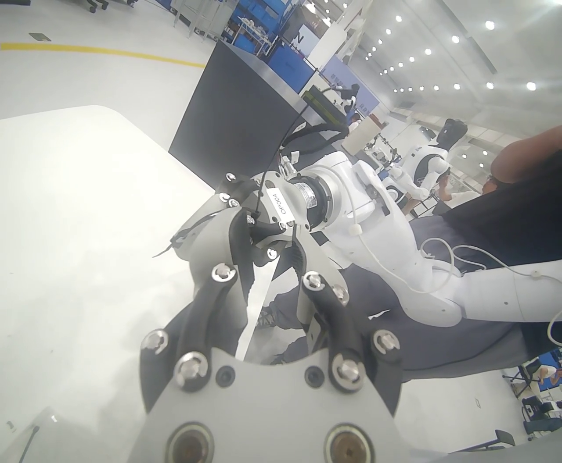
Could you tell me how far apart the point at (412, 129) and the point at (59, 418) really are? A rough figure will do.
690 centimeters
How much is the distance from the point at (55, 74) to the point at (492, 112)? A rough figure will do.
708 centimeters
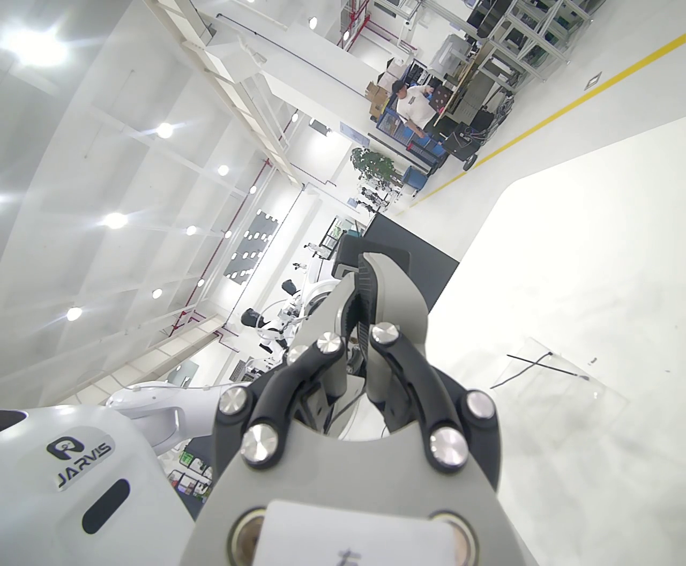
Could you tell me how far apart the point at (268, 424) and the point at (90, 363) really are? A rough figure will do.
604 centimeters
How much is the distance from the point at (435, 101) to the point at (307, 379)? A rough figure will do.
462 centimeters
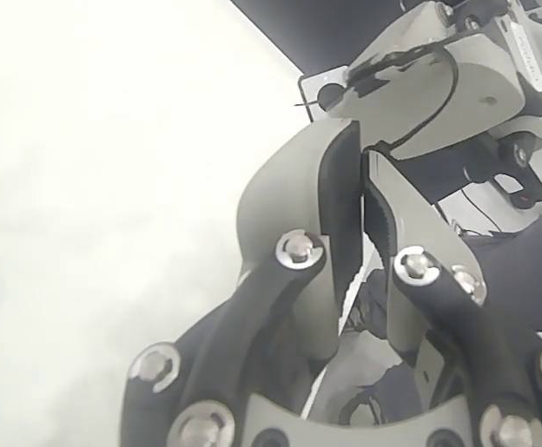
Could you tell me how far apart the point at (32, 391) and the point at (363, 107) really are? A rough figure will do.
27 centimeters
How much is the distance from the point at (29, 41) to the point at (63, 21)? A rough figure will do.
4 centimeters
